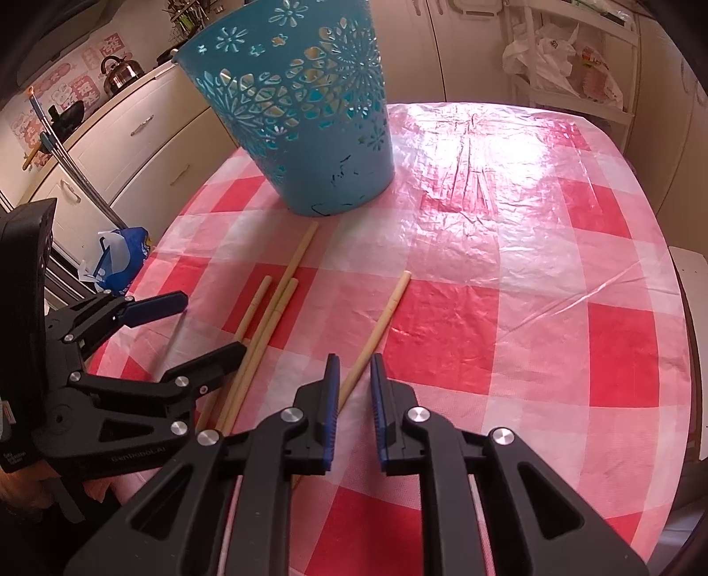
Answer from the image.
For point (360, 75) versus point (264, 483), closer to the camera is point (264, 483).
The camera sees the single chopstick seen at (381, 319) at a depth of 143 mm.
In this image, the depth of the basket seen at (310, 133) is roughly 136 mm.
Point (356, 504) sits 96 mm from the camera.
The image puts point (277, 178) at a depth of 173 mm.
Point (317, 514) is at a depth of 97 mm.
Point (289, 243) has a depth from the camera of 194 mm.
